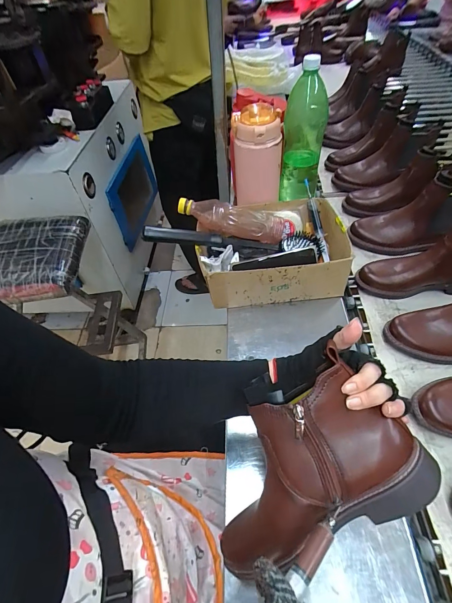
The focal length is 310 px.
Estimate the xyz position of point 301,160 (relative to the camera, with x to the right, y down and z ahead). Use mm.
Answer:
(168, -315, 687)

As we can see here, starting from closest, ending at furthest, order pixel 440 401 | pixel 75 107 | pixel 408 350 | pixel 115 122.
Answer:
pixel 440 401, pixel 408 350, pixel 75 107, pixel 115 122

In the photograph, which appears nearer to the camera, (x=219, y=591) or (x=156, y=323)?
(x=219, y=591)

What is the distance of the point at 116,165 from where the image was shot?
1.257m

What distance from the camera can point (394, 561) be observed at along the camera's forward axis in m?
0.365

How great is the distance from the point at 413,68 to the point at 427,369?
1.751 meters

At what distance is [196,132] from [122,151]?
38.8 cm

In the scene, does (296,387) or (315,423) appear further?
(296,387)

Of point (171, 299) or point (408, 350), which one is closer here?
point (408, 350)

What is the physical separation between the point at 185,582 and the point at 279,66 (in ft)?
5.766

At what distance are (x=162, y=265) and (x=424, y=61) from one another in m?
1.728

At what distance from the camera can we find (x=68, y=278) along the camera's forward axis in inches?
31.57

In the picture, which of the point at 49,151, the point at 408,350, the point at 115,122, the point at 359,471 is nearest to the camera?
the point at 359,471

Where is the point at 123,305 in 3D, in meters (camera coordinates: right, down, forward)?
(-0.468, 0.020, 1.407)

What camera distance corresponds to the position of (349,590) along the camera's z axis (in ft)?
1.158

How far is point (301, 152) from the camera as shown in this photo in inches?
27.50

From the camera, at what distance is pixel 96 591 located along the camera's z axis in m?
0.243

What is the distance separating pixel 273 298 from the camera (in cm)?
60.4

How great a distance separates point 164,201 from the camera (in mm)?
1614

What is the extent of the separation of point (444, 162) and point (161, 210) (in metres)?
1.313

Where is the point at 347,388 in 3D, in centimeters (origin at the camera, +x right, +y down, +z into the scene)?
(11.5, 8.3, 29.3)

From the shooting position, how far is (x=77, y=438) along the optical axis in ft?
1.012

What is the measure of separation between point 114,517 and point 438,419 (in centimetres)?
45.5
